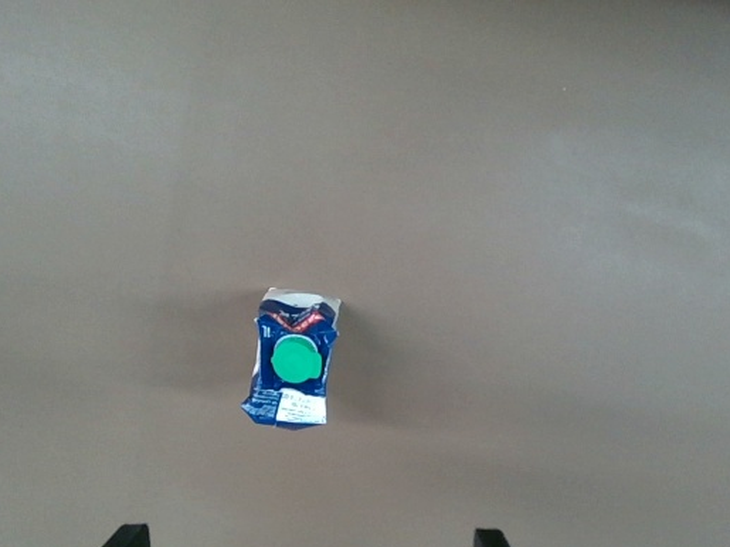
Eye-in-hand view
Looking at the green cap at [295, 357], how wide is it? -> 0.034m, roughly.
So how far away from us is the green cap at [295, 357] in this picture? -> Estimated at 0.384m.
